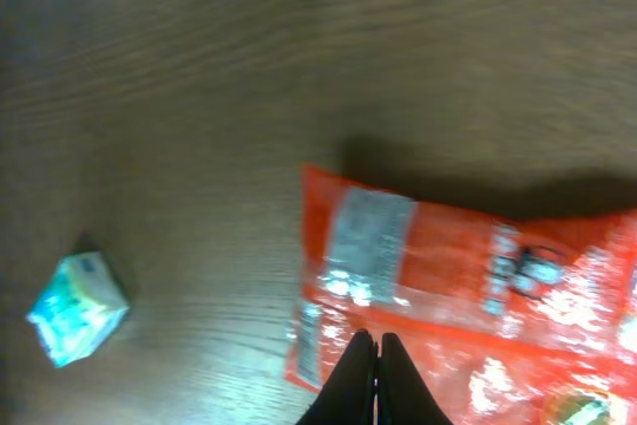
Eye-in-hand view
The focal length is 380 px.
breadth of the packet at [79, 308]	68mm.
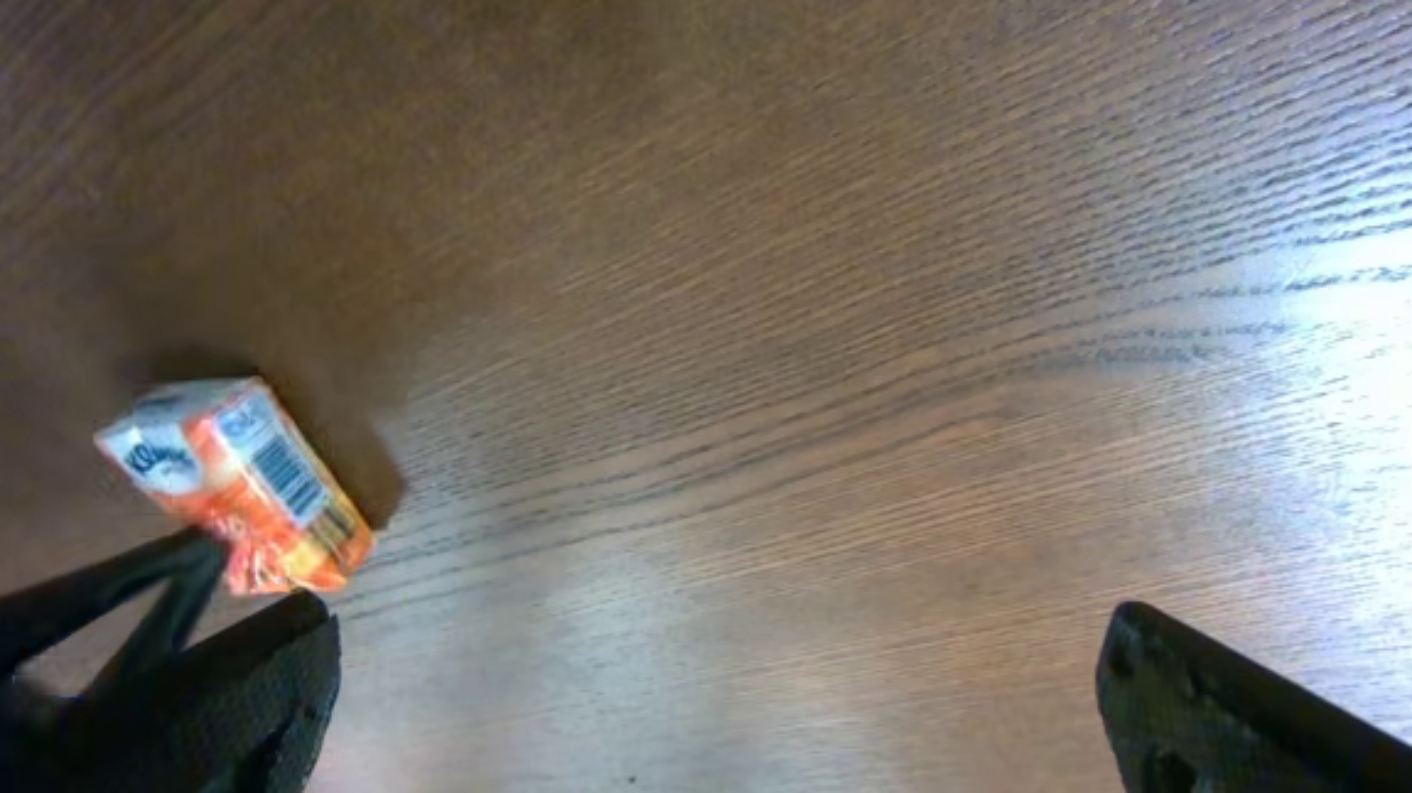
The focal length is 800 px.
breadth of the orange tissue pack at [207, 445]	43mm.
